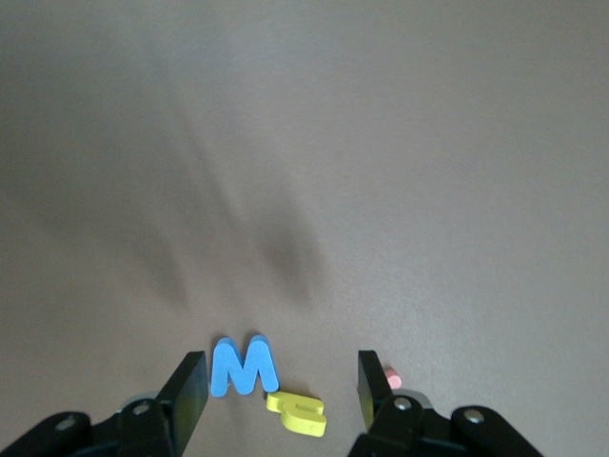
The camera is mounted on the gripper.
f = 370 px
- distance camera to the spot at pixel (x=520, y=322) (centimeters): 22
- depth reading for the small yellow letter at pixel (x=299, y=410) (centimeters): 21
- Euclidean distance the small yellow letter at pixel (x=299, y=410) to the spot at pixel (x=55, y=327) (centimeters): 15
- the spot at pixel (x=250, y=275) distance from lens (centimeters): 21
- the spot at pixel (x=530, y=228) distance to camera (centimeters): 22
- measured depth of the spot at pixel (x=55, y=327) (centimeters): 21
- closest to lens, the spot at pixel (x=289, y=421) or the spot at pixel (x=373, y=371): spot at pixel (x=373, y=371)
